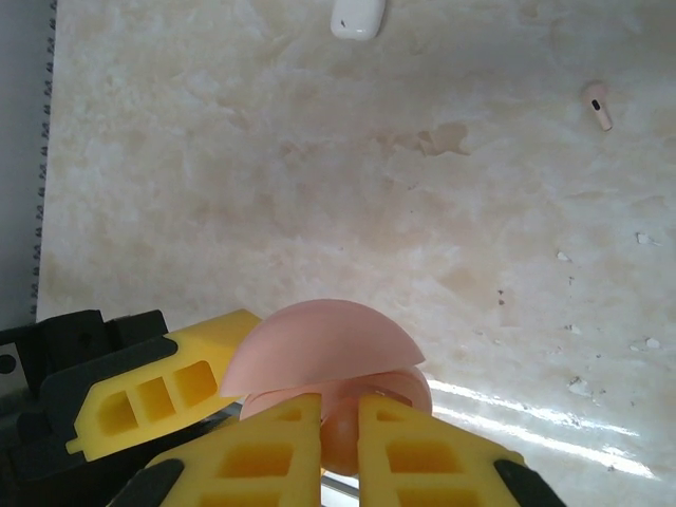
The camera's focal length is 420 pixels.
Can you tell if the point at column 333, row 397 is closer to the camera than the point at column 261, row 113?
Yes.

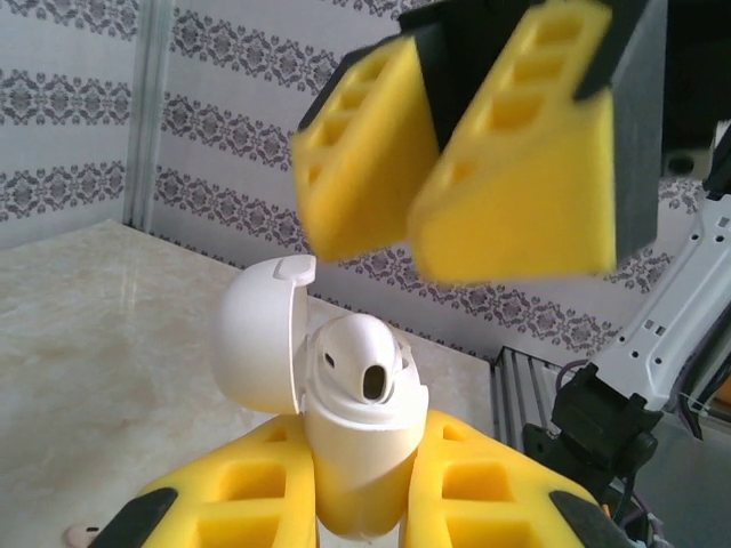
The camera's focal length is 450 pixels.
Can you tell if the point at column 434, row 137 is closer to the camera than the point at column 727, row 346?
Yes.

